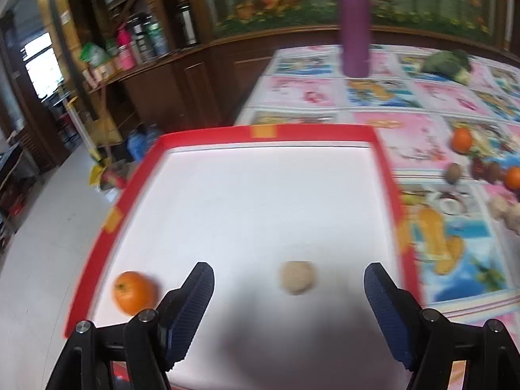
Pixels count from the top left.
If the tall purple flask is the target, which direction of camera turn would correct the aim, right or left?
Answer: Right
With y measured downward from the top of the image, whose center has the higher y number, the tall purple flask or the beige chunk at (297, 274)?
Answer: The beige chunk
